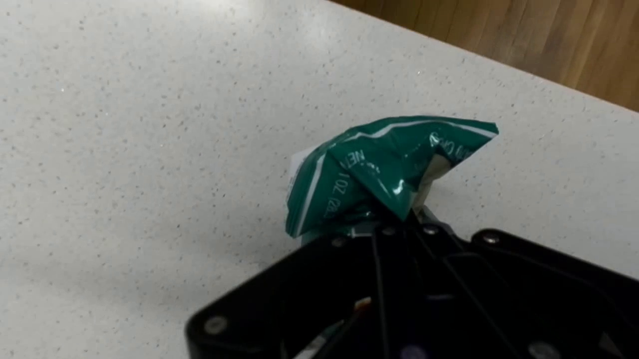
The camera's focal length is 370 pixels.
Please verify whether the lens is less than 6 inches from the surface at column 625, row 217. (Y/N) N.
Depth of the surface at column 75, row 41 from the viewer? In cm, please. Roughly 26.4 centimeters from the viewpoint.
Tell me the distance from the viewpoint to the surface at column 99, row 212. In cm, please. The depth is 28.8 centimeters.
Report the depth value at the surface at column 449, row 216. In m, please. Close to 0.335 meters.
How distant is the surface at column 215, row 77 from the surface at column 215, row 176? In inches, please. That's roughly 3.1 inches.
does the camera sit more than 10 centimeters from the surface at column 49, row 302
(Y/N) Y.
